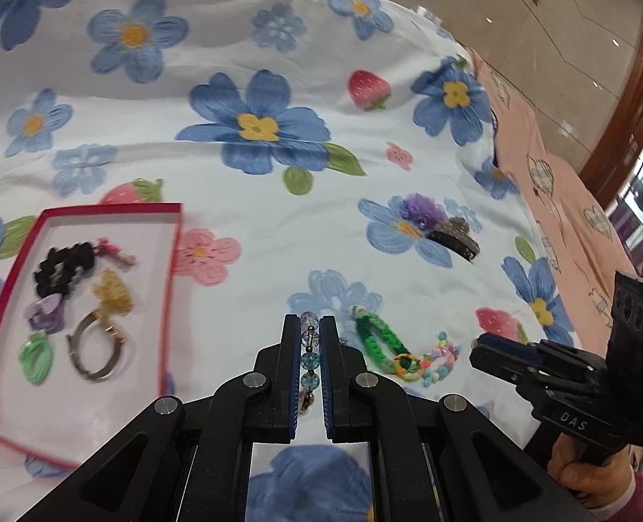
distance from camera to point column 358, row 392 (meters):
0.076
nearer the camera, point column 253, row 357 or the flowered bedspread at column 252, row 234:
point column 253, row 357
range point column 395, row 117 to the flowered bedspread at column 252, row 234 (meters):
0.498
